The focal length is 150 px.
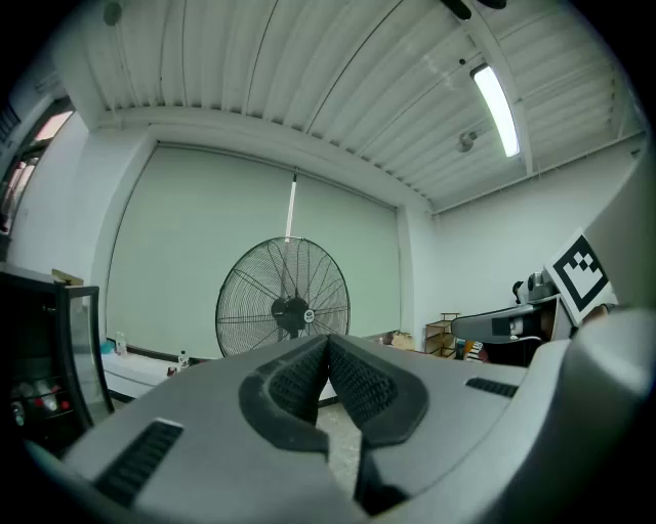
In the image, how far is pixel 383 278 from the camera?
7.263 feet

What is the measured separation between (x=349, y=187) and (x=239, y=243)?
1694 mm

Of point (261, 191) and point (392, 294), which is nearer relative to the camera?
point (261, 191)

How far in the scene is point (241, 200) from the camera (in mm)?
1484

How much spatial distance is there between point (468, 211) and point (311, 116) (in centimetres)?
344.0

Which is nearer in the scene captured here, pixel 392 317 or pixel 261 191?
pixel 261 191

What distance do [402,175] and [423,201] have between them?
87.1 cm

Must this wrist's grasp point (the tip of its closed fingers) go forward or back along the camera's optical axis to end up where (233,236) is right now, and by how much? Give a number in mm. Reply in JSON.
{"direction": "forward", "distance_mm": 1288}

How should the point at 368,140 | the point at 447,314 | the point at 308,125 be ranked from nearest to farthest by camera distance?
1. the point at 308,125
2. the point at 368,140
3. the point at 447,314

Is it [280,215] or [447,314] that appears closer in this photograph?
[280,215]

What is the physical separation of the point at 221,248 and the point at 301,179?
1.270 metres

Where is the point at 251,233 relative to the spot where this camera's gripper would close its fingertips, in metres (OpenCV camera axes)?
(-0.802, -0.312, 1.379)

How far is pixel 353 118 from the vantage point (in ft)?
4.787

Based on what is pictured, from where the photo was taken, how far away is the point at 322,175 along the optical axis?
78.85 inches

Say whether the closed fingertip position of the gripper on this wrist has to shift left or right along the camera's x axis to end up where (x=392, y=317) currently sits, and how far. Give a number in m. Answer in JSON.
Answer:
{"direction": "right", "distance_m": 0.941}

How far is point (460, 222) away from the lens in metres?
2.701

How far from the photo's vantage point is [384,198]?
7.966ft

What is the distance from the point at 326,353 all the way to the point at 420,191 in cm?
358.9

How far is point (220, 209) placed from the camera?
1371 mm

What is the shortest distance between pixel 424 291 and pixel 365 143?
2.470 metres

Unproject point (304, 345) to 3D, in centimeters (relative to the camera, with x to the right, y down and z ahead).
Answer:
(-1.6, 5.8, 9.5)

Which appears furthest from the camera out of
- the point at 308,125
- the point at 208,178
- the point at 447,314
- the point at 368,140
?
the point at 447,314

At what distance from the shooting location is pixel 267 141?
1.471m

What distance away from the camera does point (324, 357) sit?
3.97 inches

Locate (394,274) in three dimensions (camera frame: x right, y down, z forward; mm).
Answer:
(1024, 250, 2337)

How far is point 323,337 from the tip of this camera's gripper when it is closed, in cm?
1.3

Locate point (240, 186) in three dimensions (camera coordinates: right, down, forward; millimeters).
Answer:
(-983, -803, 1498)
